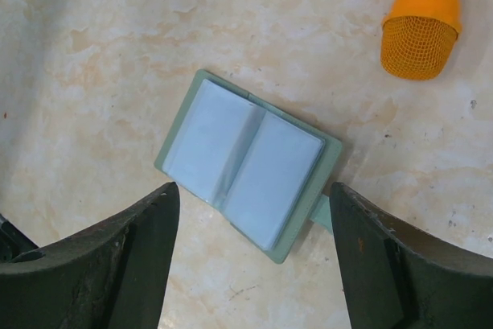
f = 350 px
remaining fingertip advance to the orange cylinder?
11.0 centimetres from the fingertips.
What direction, left or right, puts the gripper in line with the orange cylinder?
Pretty sure it's right.
